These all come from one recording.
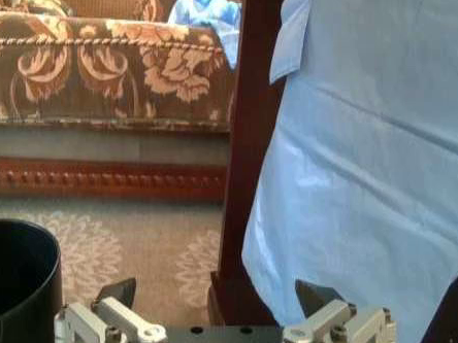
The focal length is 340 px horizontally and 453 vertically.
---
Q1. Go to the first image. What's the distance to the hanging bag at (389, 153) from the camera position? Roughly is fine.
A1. 31 centimeters

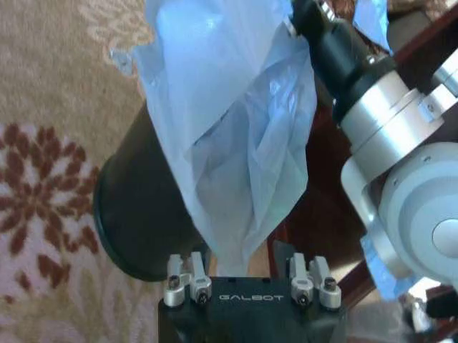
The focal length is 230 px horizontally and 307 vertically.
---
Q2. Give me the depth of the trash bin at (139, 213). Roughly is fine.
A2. 36 centimeters

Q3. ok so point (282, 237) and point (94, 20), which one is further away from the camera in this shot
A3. Point (282, 237)

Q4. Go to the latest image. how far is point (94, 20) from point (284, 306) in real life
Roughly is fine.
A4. 66 centimeters

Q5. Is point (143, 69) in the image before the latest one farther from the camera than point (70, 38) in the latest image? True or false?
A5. True

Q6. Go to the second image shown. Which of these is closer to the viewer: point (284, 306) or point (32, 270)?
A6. Point (284, 306)

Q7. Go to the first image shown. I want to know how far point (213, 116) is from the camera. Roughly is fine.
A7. 97 centimeters

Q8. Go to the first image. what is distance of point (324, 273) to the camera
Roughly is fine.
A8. 35 centimeters

